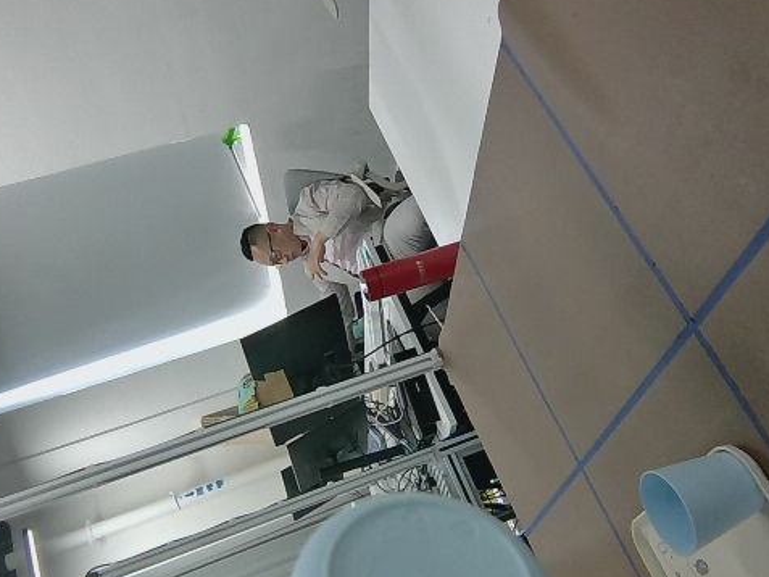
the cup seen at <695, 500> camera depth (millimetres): 628
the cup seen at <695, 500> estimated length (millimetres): 102
